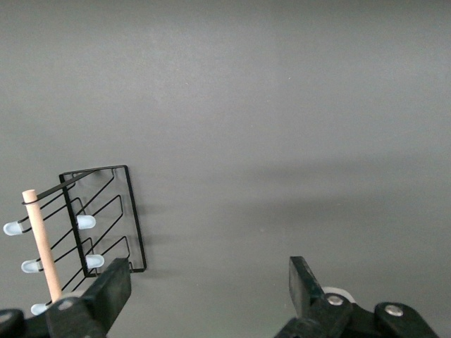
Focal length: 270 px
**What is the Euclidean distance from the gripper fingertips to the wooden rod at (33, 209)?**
The gap is 27.4 cm.

